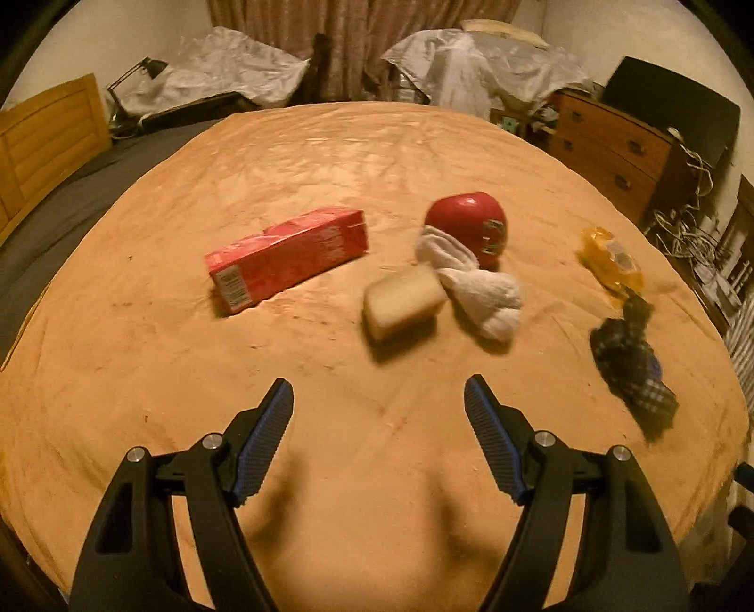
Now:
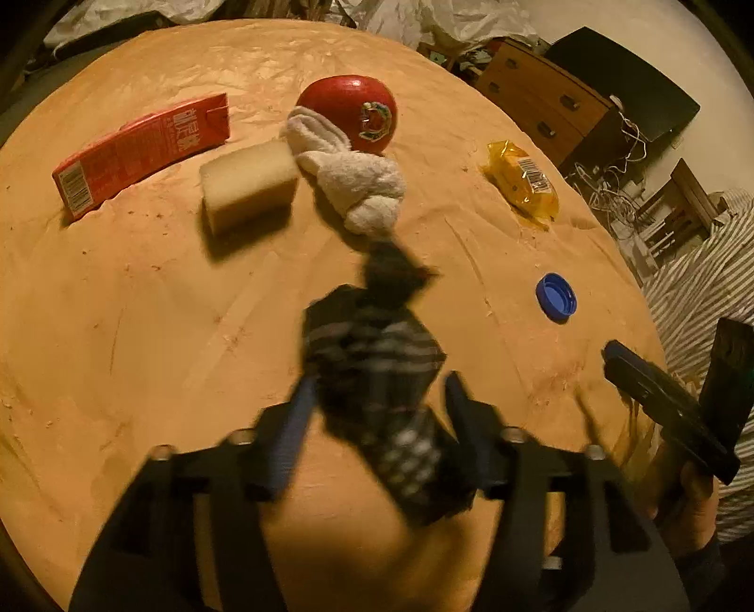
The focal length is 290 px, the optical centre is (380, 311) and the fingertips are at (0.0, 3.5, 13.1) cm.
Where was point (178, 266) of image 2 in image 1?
[347, 367]
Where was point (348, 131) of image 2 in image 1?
[473, 248]
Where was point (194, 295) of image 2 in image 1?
[365, 392]
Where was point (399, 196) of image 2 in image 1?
[521, 306]
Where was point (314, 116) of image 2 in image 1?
[444, 236]
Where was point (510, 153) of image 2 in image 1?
[599, 237]
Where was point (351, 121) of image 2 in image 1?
[474, 238]
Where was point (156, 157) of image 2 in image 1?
[307, 267]
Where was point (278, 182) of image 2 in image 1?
[432, 304]
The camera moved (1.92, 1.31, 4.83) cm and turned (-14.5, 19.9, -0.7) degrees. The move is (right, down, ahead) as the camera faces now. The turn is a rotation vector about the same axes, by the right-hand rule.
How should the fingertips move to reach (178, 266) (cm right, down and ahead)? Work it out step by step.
In image 1: (347, 367)
Lens distortion: too large to triangulate
Depth ≈ 11.8 cm
Right of the camera ≈ -10.1 cm
Down from the camera ≈ -2.2 cm
From the fingertips = (right, down, depth) − fingertips = (-10.1, -2.2, 11.8) − (0.0, 3.5, 13.1) = (-10.1, -5.7, -1.3) cm
Between the fingers? no
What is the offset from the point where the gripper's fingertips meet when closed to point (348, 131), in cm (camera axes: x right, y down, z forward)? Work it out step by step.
In image 1: (473, 248)
Lens distortion: too large to triangulate
Depth ≈ 15.8 cm
Right of the camera ≈ -2.0 cm
Down from the camera ≈ -11.5 cm
From the fingertips = (right, down, depth) − fingertips = (-2.0, -11.5, 15.8) − (0.0, 3.5, 13.1) = (-2.0, -15.0, 2.7) cm
Between the fingers? no
